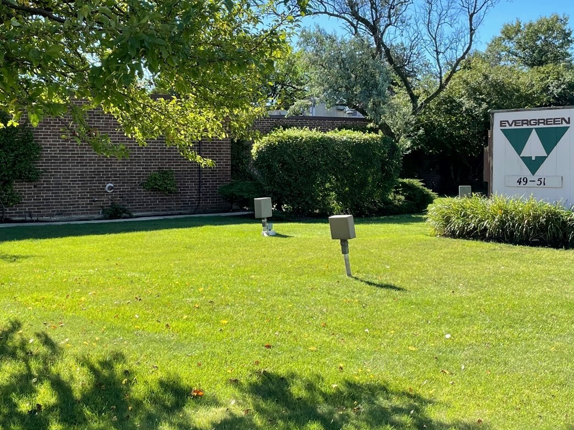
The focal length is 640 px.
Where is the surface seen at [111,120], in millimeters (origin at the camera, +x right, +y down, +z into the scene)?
(-4863, -2618, 17174)

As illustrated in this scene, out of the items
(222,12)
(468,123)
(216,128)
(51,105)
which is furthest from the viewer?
(468,123)

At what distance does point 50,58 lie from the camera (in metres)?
3.58

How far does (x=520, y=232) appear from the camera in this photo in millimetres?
11662

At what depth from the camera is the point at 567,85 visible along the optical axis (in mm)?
36763

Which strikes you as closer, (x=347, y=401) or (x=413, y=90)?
(x=347, y=401)

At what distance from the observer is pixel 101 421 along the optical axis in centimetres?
391

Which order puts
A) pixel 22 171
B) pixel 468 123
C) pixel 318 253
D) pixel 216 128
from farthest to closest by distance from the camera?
1. pixel 468 123
2. pixel 22 171
3. pixel 318 253
4. pixel 216 128

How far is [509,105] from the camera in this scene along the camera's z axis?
85.2ft

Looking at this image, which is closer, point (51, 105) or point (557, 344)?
point (51, 105)

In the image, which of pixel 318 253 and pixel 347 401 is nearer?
pixel 347 401

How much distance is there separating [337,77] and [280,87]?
8.48 feet

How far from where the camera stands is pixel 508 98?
85.3 ft

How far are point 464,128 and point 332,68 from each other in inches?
228

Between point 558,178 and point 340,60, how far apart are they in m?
13.2

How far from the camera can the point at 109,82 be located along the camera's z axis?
3683 mm

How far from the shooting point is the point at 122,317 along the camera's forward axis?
627 cm

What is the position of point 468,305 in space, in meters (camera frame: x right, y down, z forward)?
(1.90, 0.93, 7.13)

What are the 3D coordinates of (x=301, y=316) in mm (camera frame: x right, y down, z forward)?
(127, 996, 6555)

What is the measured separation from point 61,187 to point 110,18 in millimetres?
13886

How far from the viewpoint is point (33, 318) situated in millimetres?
6079

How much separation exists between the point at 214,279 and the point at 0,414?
14.1 ft

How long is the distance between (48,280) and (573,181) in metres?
9.15
